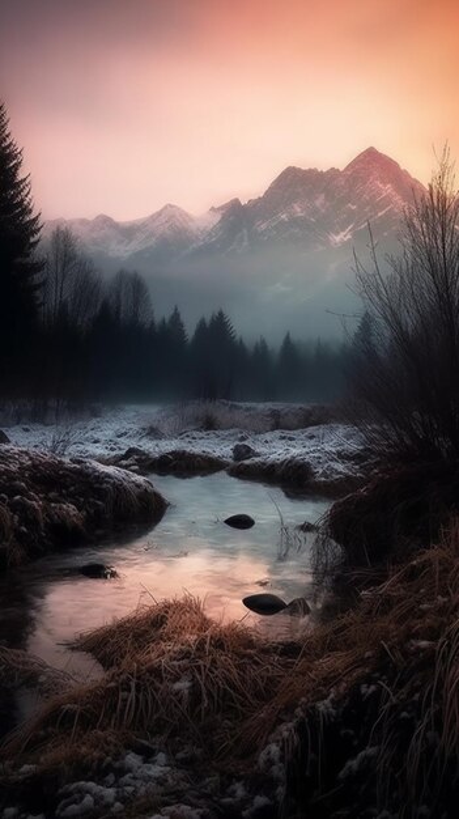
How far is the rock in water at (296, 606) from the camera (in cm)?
742.6
